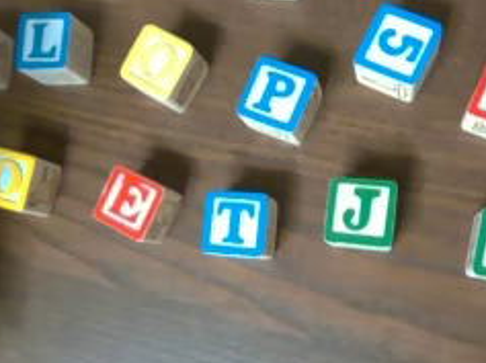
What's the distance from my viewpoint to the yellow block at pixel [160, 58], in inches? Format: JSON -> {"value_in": 12.9}
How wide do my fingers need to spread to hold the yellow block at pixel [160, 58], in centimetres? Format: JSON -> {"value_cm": 3.0}
